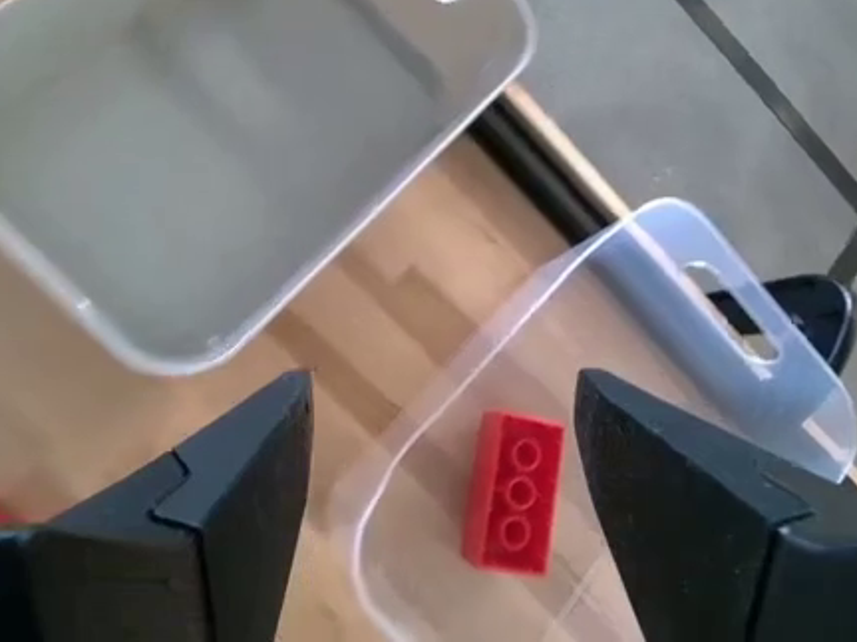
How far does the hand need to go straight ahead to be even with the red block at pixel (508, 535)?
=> About 12.2 cm, forward only.
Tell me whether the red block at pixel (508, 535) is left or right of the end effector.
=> For the red block at pixel (508, 535), it's right.
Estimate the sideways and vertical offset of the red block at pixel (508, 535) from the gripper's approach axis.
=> You'd move 4.0 cm right and 13.9 cm down.
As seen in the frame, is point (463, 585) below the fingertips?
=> Yes.
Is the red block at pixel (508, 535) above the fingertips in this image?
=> No.
